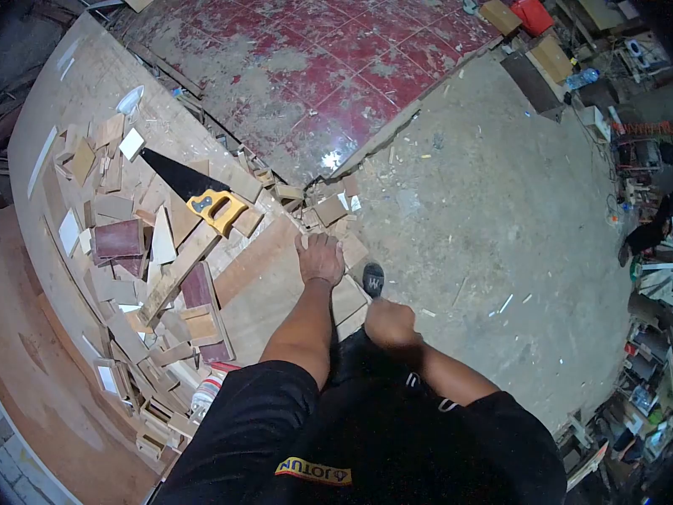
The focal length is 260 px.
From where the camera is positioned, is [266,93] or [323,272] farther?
[266,93]

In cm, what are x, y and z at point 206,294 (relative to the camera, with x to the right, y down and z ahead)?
(-33.8, 10.9, 60.9)

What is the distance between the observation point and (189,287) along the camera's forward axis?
23.99 inches

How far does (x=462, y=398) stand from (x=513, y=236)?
4.640 ft

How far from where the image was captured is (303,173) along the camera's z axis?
1.186 meters

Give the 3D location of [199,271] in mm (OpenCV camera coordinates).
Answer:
(-355, 49, 607)

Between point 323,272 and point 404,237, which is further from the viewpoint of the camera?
point 404,237

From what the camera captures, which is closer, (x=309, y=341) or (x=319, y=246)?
(x=309, y=341)

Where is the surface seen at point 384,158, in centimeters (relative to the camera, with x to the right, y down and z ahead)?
(25.5, -49.6, 128.6)

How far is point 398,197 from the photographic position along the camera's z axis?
1.322 metres

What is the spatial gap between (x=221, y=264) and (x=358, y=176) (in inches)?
34.68

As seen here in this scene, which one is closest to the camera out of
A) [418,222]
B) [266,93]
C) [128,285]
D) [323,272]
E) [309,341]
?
[309,341]

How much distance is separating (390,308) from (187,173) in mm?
606

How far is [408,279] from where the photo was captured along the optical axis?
1411 mm

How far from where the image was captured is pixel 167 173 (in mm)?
590

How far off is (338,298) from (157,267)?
1.702ft

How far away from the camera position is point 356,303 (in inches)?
25.04

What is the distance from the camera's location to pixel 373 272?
137.3 centimetres

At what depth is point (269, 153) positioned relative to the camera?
116.9 centimetres

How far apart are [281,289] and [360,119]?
91.9 cm

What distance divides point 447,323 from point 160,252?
5.032 feet

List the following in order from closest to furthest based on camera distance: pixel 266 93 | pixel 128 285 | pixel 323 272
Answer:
pixel 323 272 < pixel 128 285 < pixel 266 93

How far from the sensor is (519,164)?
126.9 centimetres
